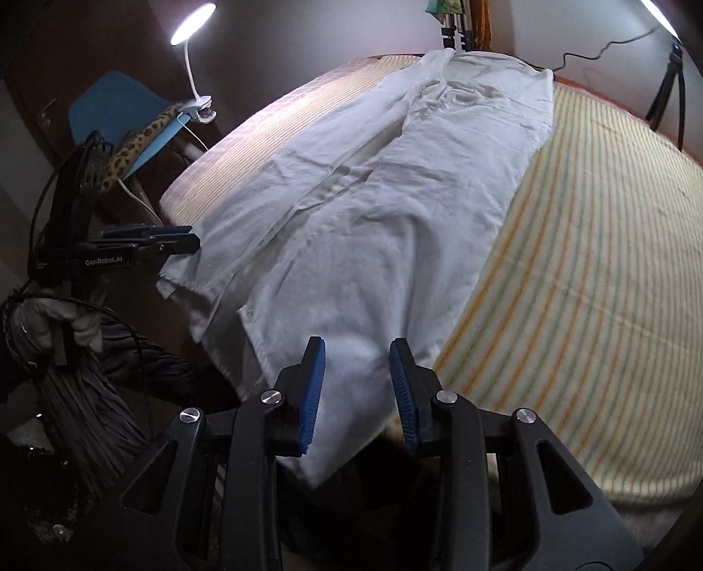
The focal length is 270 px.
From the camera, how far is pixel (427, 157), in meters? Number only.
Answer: 0.192
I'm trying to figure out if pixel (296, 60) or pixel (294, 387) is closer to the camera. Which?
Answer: pixel (294, 387)
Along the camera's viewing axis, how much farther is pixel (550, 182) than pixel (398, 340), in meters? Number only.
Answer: 0.050
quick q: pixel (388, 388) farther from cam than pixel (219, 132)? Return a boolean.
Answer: False
